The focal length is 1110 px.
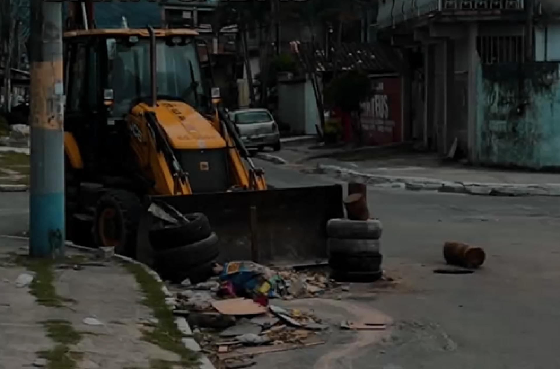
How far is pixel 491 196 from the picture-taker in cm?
2422

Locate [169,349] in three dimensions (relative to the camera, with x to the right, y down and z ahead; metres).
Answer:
(-0.84, 1.24, 8.38)

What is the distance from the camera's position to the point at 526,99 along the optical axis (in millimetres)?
28953

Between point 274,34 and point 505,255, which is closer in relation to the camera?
point 505,255

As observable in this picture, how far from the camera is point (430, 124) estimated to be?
3691 centimetres

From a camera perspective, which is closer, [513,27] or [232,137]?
[232,137]

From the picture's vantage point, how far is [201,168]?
13.8m

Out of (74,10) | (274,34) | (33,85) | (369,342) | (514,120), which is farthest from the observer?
(274,34)

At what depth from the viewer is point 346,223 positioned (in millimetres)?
12484

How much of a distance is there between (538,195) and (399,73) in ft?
55.5

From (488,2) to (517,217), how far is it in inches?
510

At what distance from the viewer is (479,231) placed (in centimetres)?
1741

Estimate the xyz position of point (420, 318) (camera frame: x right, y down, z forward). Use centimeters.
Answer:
(132, 126, 1046)

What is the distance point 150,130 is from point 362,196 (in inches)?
115

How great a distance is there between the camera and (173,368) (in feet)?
25.6

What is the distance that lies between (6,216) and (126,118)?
19.9 feet

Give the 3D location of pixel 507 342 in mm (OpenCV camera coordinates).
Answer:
(1921, 1331, 9414)

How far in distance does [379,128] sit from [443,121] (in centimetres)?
744

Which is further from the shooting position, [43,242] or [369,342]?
[43,242]

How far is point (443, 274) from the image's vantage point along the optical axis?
1318 centimetres

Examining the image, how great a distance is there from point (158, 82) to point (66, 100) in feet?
5.53

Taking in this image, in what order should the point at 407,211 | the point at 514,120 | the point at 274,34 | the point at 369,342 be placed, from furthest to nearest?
the point at 274,34 > the point at 514,120 > the point at 407,211 > the point at 369,342

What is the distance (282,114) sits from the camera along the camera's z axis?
58219 mm
